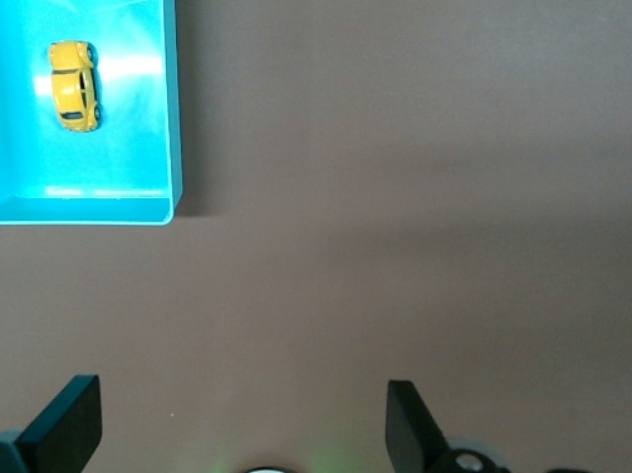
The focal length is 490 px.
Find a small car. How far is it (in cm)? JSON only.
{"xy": [74, 92], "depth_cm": 56.1}
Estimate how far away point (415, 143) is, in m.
0.606
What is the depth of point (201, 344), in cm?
67.6
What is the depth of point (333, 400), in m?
0.695
